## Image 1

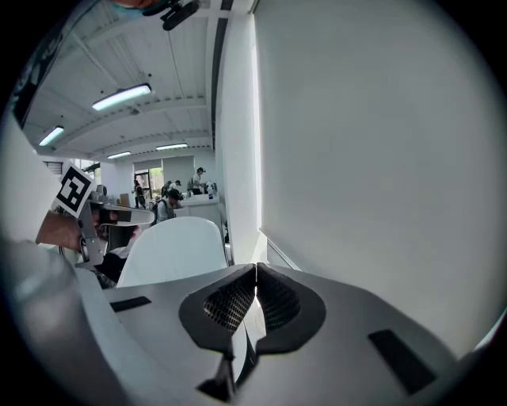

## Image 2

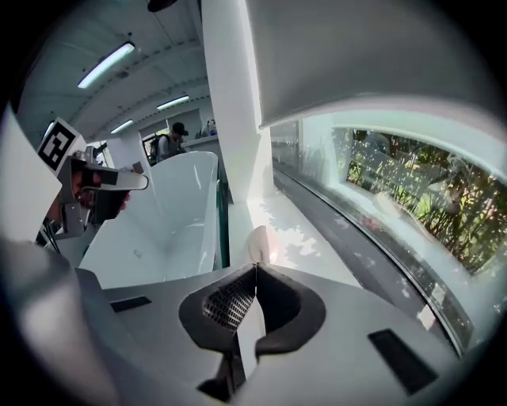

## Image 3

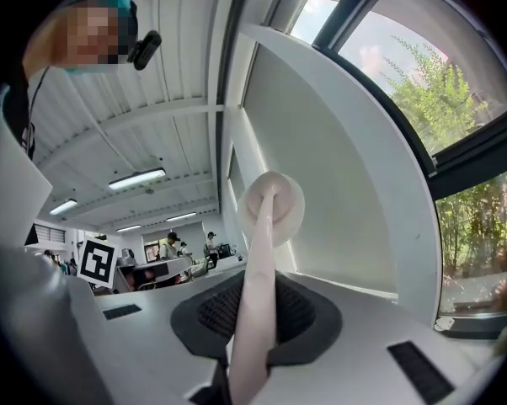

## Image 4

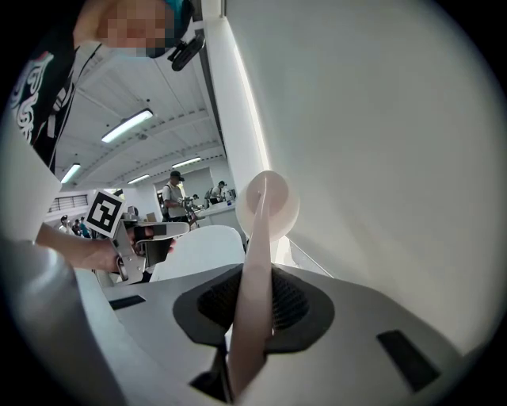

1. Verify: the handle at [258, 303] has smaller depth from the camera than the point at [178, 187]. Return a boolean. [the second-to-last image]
True
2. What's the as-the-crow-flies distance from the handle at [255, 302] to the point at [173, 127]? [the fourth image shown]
3.65 m
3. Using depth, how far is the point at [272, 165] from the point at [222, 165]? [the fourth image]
4.36 m
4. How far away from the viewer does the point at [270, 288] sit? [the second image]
0.08 m
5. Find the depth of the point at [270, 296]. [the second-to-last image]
0.08 m
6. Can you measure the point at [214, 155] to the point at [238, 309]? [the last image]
4.90 m
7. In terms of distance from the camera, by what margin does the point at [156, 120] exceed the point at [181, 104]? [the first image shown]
0.48 m
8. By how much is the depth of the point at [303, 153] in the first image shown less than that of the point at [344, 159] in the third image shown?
0.12 m
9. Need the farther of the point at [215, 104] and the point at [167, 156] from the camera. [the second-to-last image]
The point at [167, 156]
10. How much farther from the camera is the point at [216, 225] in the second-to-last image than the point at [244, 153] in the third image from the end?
4.42 m
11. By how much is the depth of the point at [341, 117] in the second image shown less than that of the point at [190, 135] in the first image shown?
3.38 m
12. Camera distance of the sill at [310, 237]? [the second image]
0.34 m
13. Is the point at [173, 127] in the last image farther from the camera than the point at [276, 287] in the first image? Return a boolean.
True
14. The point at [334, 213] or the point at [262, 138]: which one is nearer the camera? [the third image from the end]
The point at [334, 213]
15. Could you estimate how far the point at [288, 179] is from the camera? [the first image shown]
0.40 m
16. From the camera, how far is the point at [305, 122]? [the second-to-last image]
0.58 m
